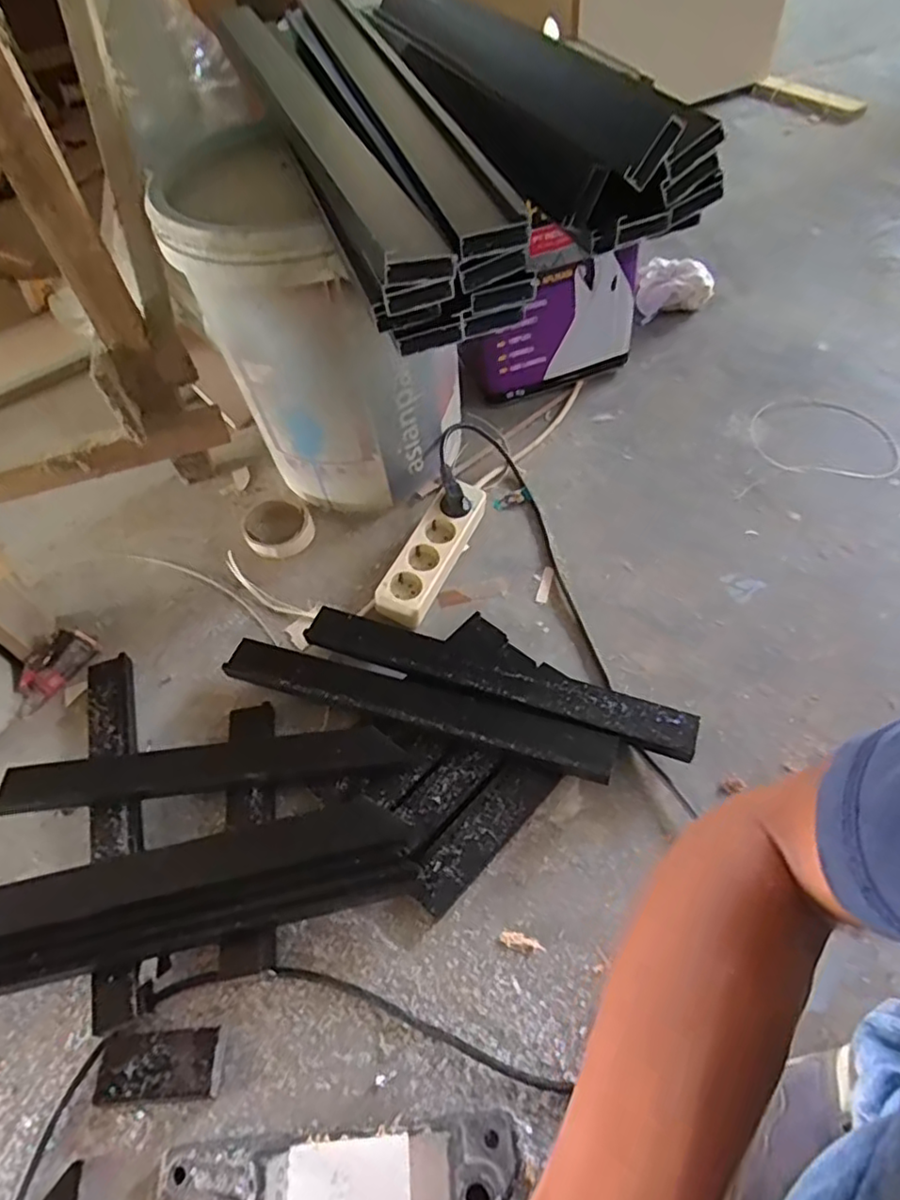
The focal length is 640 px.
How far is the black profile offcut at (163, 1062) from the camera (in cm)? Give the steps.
Endpoints: (97, 1071), (214, 1063)
True span ≈ 9.5 cm
Apparent span = √((214 - 97)² + (1071 - 1063)²) = 117 px
Distance from the camera = focal length · true span / apparent span = 640 · 9.5 / 117 = 52.0 cm
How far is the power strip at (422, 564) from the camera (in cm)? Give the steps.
Endpoints: (476, 485), (392, 621)
True span ≈ 19.8 cm
Apparent span = √((476 - 392)² + (621 - 485)²) = 160 px
Distance from the camera = focal length · true span / apparent span = 640 · 19.8 / 160 = 79.2 cm
